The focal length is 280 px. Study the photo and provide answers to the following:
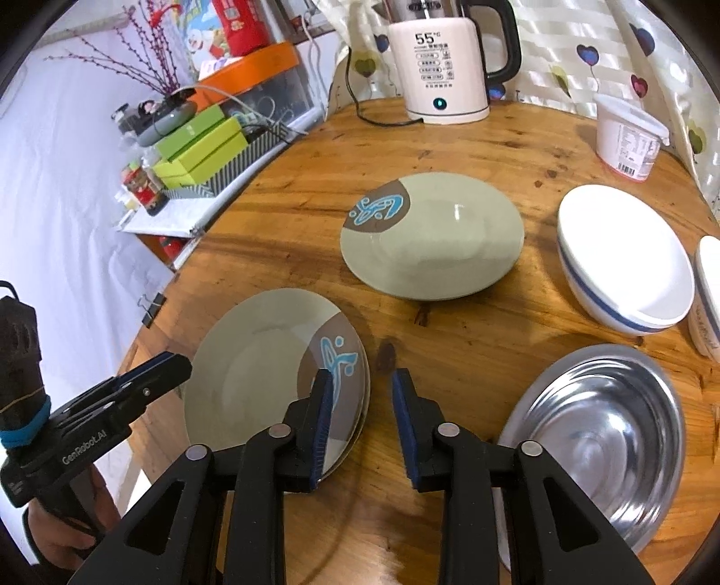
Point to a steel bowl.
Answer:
(594,432)

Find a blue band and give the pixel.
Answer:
[47, 424]

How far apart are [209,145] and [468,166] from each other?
1.504 ft

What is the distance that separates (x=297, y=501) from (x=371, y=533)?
0.052 metres

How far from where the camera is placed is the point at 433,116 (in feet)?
1.125

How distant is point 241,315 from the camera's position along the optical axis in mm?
213

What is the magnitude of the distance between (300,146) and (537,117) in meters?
0.425

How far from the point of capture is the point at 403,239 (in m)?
0.221

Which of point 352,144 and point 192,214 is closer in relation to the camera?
point 352,144

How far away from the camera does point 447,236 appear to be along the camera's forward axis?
0.212 meters

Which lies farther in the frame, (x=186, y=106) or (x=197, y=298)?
(x=186, y=106)

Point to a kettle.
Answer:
[437,68]

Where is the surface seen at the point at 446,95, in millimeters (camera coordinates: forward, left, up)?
(303, -127, 307)

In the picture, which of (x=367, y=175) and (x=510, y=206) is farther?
(x=367, y=175)

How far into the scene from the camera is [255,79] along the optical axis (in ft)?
1.359

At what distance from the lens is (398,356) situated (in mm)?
178

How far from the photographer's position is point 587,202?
0.128 m

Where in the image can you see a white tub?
(628, 135)

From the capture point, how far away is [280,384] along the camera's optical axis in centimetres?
18.6

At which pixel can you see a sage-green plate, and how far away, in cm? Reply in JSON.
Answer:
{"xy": [257, 360], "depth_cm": 20.1}

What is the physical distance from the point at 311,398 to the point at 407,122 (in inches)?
16.90

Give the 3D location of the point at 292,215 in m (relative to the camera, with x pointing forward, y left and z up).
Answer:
(0.303, 0.078, 0.104)
